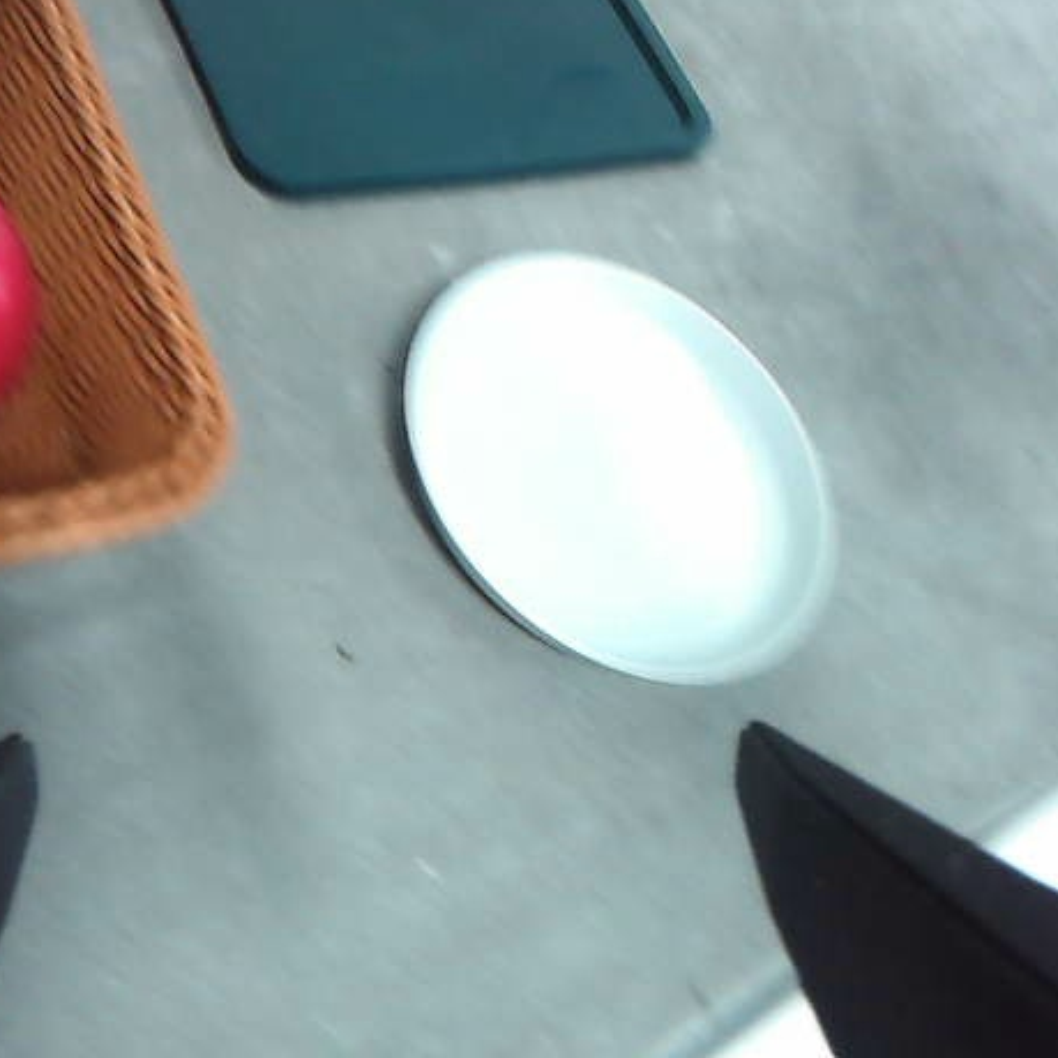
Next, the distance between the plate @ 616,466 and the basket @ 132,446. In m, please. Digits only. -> 0.204
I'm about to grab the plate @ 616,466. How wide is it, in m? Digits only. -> 0.198
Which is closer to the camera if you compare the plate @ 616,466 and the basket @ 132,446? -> basket
